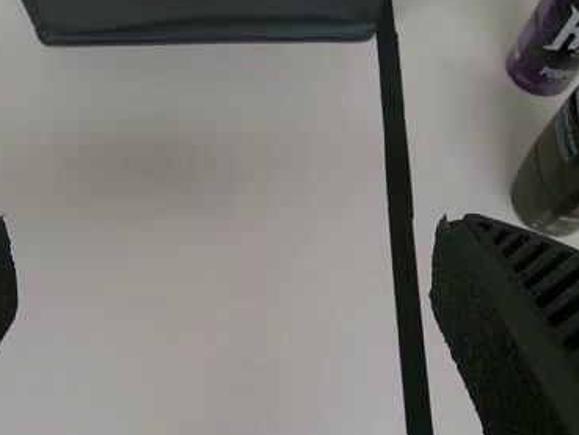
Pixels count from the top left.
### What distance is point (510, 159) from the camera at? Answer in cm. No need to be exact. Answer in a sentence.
In camera coordinates, point (510, 159) has a depth of 50 cm.

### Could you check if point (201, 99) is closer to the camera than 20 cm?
no

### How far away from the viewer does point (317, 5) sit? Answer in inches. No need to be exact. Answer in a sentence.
Point (317, 5) appears at a camera distance of 19 in.

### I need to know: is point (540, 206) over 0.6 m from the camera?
no

